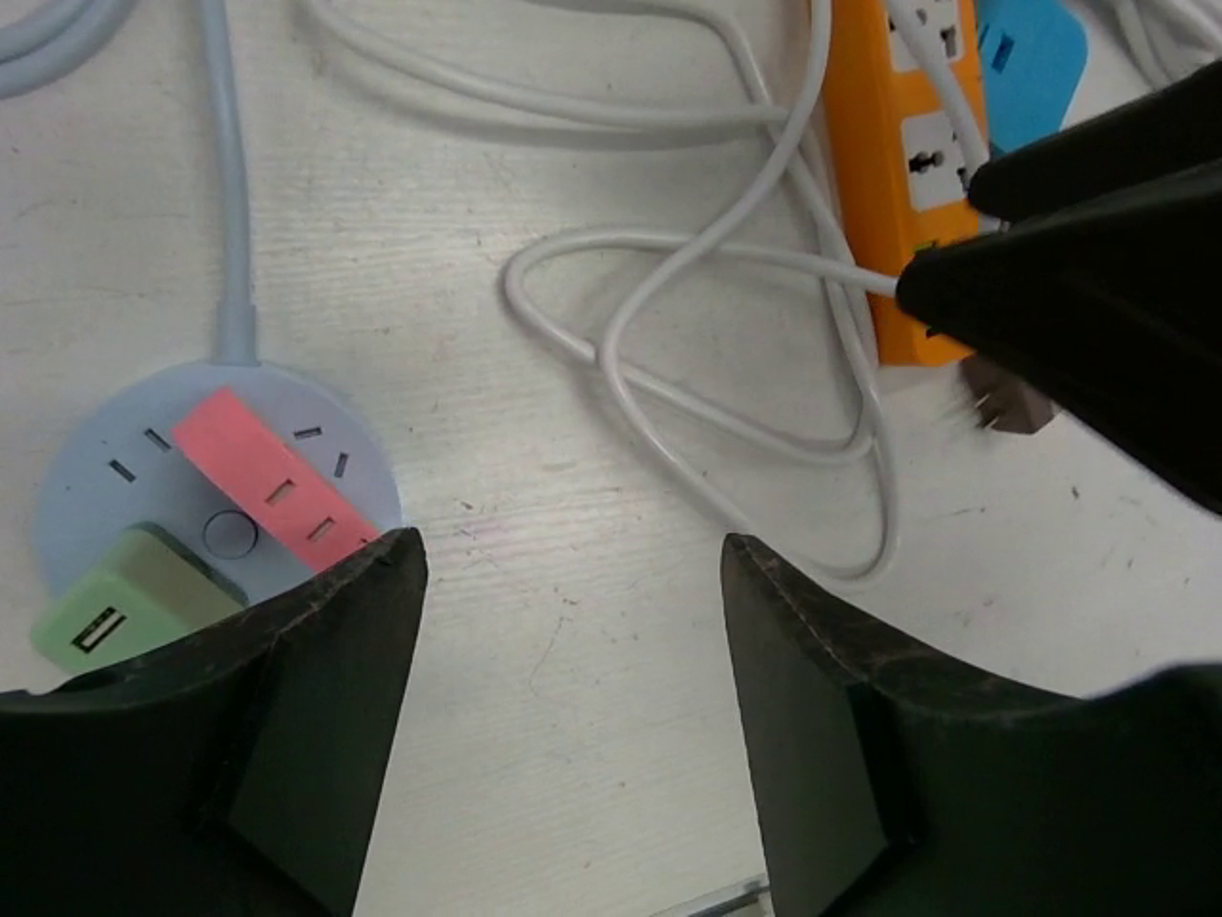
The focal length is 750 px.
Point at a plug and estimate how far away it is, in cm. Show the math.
Location: (222, 438)
Endpoints: (247, 513), (300, 457)
Apparent size = sqrt((300 - 247)^2 + (513 - 457)^2) = 77 px
True size ≈ 1.7 cm
Depth = focal length * true size / apparent size = 750 * 1.7 / 77 = 16.6 cm
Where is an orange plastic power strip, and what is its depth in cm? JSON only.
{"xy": [881, 96], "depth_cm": 27.1}
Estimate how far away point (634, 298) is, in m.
0.261
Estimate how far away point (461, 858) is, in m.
0.298
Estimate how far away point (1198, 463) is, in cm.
14.2
